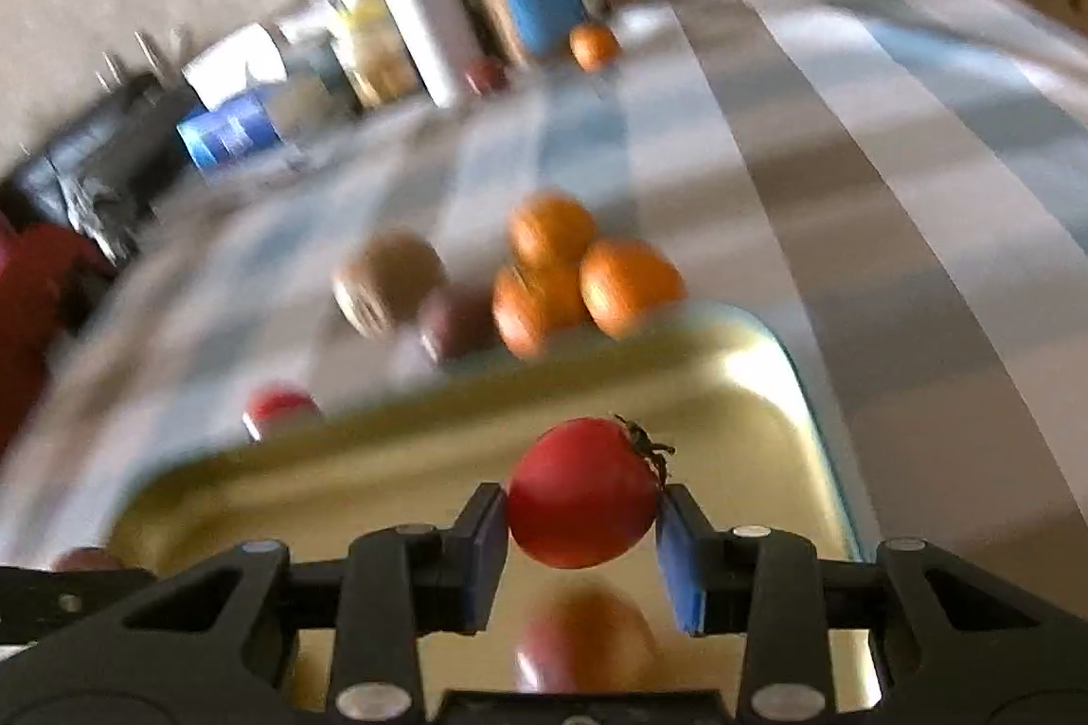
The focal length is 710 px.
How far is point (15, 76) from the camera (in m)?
1.627
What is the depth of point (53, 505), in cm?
35.2
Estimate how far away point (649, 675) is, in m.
0.175
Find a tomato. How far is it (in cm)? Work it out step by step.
Position in the image: (581, 492)
Opposite edges: (527, 450), (646, 534)
Size in the image = sqrt((646 - 527)^2 + (534 - 450)^2) = 146 px
True size: about 2.8 cm
Depth = focal length * true size / size in the image = 710 * 2.8 / 146 = 13.6 cm
